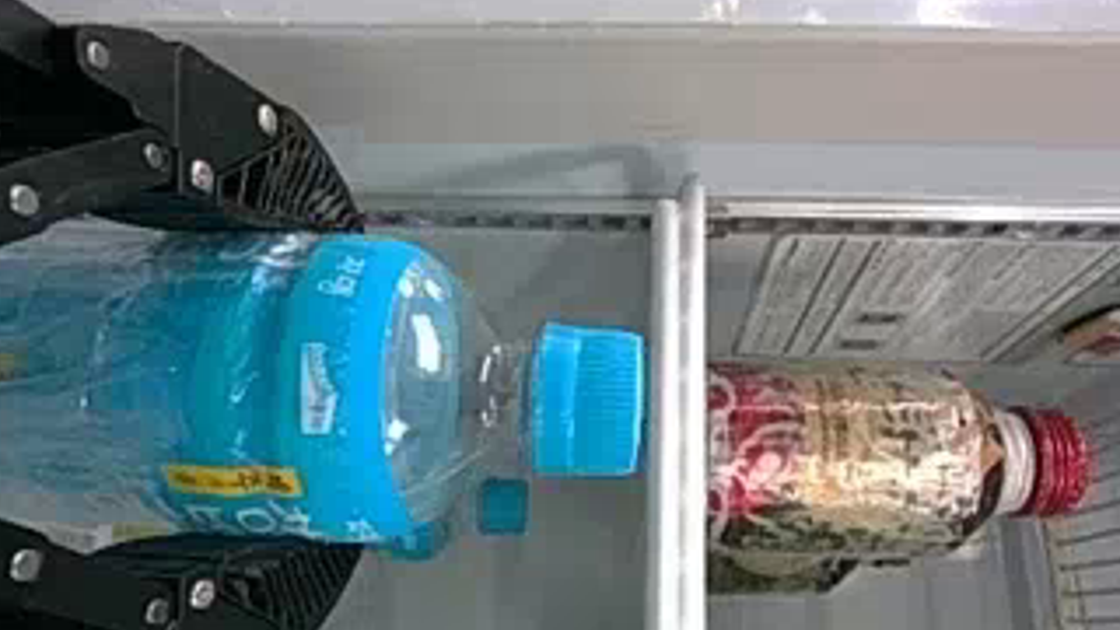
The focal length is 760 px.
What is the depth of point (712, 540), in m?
0.24
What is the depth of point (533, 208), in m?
0.28
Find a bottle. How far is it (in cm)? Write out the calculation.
Location: (873, 460)
Endpoints: (899, 369), (899, 561)
Size in the image = 561 − 369 = 192 px
Physical size ≈ 6.2 cm
Depth = focal length × physical size ÷ size in the image = 760 × 6.2 ÷ 192 = 24.5 cm
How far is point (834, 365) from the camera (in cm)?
25.3
